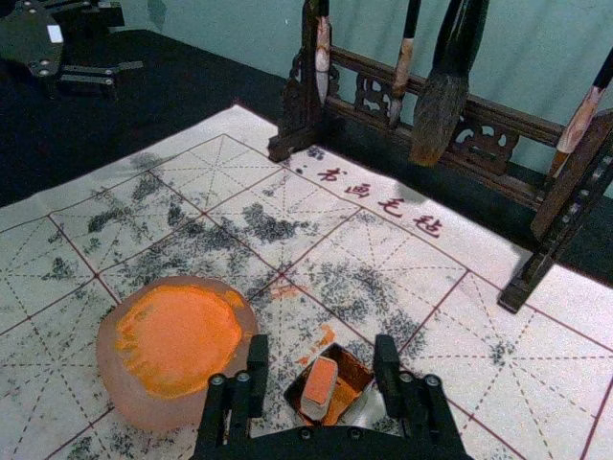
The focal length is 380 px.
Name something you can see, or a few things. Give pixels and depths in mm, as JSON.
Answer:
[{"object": "ink dish", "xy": [183, 337], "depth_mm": 227}, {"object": "small dark square box", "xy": [351, 373], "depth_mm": 193}, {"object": "orange-ended block", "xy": [320, 382], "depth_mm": 147}]

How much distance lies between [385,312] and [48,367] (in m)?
0.22

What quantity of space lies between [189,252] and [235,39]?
0.42 metres

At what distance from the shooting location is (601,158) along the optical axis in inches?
8.24

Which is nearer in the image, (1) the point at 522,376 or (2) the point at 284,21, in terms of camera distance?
(1) the point at 522,376

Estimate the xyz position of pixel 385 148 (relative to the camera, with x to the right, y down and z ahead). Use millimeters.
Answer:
(87, -88, 401)

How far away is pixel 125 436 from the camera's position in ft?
0.67

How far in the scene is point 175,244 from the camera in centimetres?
30.8

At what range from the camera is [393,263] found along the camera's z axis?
287 mm

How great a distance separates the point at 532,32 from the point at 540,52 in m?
0.02

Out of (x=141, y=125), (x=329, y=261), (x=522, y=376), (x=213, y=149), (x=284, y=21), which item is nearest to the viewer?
(x=522, y=376)

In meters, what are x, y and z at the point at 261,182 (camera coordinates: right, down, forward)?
(-0.041, -0.046, 0.366)

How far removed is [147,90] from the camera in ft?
1.73

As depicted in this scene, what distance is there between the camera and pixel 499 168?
26.5 cm

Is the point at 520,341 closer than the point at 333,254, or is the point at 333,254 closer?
the point at 520,341

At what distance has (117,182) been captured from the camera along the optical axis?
14.64 inches

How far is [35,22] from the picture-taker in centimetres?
28.9

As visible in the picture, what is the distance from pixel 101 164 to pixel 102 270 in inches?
6.17
